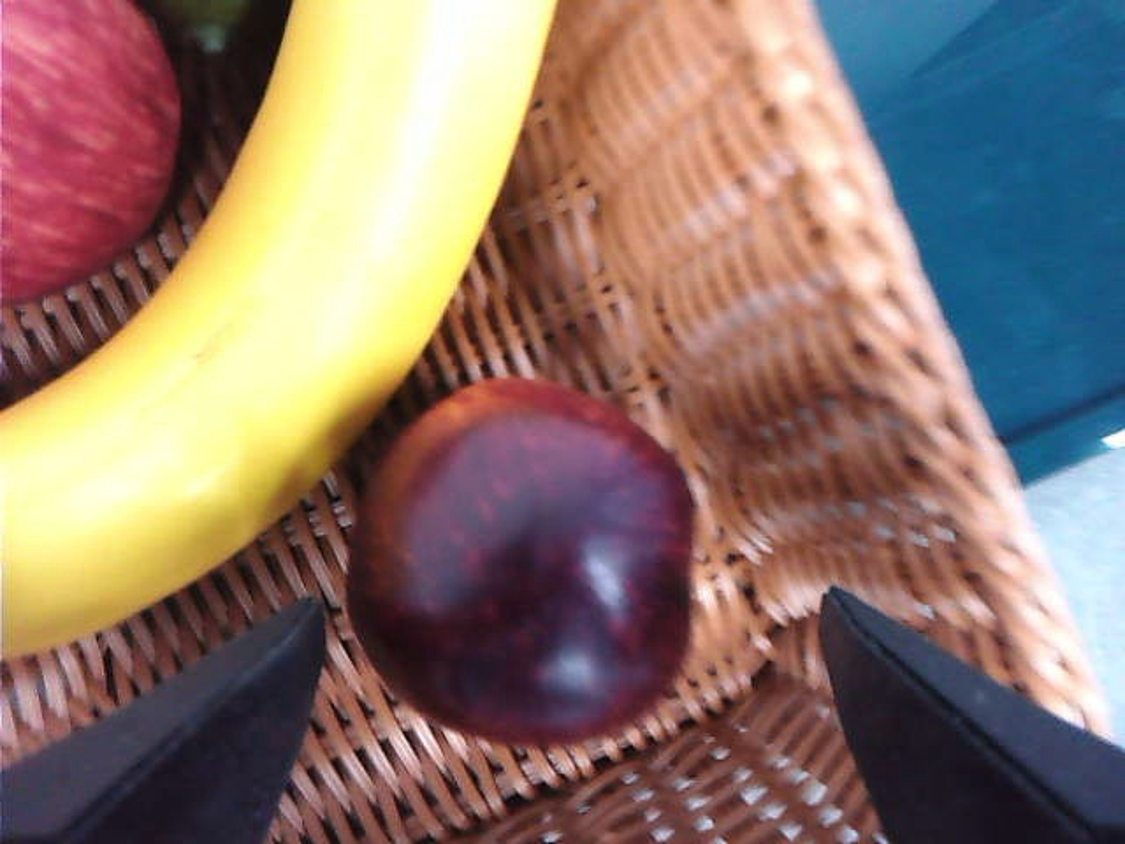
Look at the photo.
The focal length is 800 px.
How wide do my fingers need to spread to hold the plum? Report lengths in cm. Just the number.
5.5
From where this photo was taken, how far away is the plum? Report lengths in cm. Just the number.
11.4
